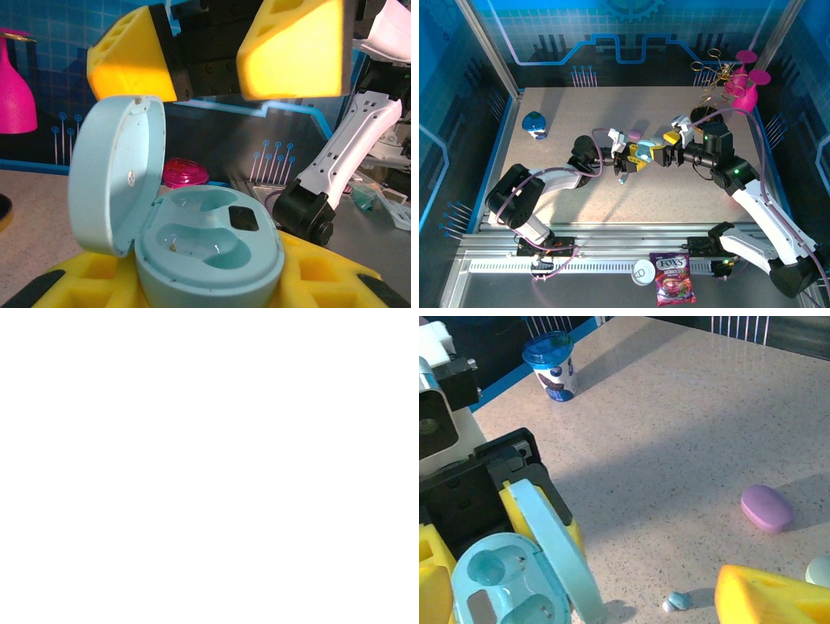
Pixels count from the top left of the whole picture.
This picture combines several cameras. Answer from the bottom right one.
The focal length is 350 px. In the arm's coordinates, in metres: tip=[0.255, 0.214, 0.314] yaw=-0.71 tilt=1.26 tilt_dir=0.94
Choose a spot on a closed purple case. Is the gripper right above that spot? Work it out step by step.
Closed purple case: at (767, 508)
Spot straight below the gripper: (602, 617)
Error right in the image ~ 0.146 m
Error up in the image ~ 0.193 m
Image right, in the arm's axes = (cos(yaw), sin(yaw)) = (cos(-0.71), sin(-0.71)) = (0.758, -0.652)
Image up, in the arm's axes = (-sin(yaw), cos(yaw)) = (0.652, 0.758)
Move = error right * image right + error up * image up = 0.146 * (0.758, -0.652) + 0.193 * (0.652, 0.758) = (0.237, 0.051) m
Goal = tip + move = (0.255, 0.214) + (0.237, 0.051) = (0.492, 0.265) m
Length of the move = sqrt(0.237**2 + 0.051**2) = 0.242 m
Lined up (within 0.02 m)? 0.242 >= 0.02, so no
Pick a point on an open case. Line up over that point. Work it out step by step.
Open case: at (510, 606)
Spot straight below the gripper: (602, 617)
Error right in the image ~ -0.037 m
Error up in the image ~ 0.011 m
Image right, in the arm's axes = (cos(yaw), sin(yaw)) = (cos(-0.71), sin(-0.71)) = (0.758, -0.652)
Image up, in the arm's axes = (-sin(yaw), cos(yaw)) = (0.652, 0.758)
Move = error right * image right + error up * image up = -0.037 * (0.758, -0.652) + 0.011 * (0.652, 0.758) = (-0.021, 0.032) m
Goal = tip + move = (0.255, 0.214) + (-0.021, 0.032) = (0.234, 0.246) m
Length of the move = sqrt((-0.021)**2 + 0.032**2) = 0.038 m
Lined up to begin with (within 0.02 m)? 0.038 >= 0.02, so no
